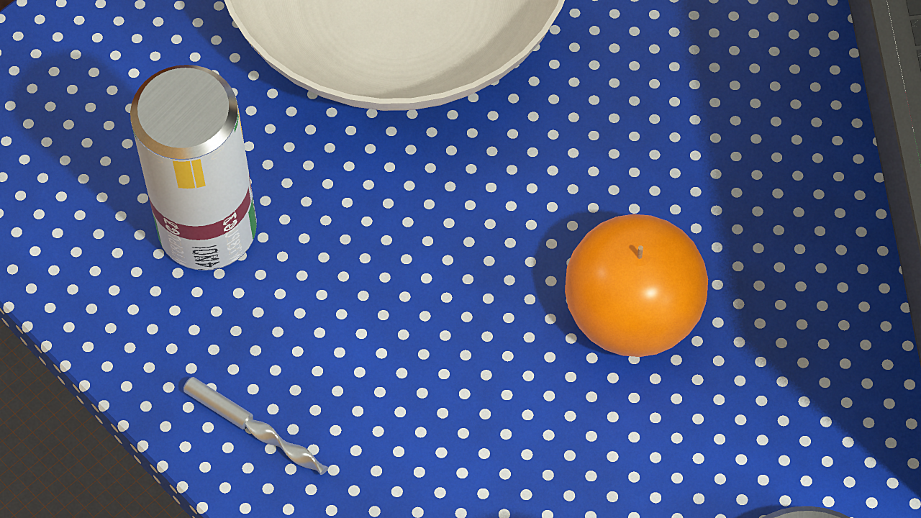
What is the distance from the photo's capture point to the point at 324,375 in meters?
1.450

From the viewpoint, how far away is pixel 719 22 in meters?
1.541

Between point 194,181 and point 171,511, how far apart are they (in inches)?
35.60

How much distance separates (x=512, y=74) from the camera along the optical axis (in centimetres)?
152.8

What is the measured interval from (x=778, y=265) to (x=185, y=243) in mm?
313

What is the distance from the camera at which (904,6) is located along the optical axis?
1.531m

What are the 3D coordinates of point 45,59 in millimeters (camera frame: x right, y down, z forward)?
(-229, -110, 1535)

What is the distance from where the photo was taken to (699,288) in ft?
4.641

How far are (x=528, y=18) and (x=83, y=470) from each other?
0.875 metres

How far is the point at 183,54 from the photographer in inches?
60.44

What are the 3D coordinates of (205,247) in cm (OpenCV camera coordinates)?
(-13.3, -0.6, 144.9)

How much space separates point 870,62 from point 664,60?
158 millimetres

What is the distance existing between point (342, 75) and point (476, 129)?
79 mm

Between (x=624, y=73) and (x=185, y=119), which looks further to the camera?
(x=624, y=73)

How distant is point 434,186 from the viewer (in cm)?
149.8

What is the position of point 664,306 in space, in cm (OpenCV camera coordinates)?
(10.3, 2.4, 140.2)

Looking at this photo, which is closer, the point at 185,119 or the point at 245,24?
the point at 185,119

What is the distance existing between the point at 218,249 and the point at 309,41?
0.144 m

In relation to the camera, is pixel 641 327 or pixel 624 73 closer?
pixel 641 327

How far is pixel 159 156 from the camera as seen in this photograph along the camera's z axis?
4.470 ft

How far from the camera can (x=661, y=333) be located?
1409 millimetres
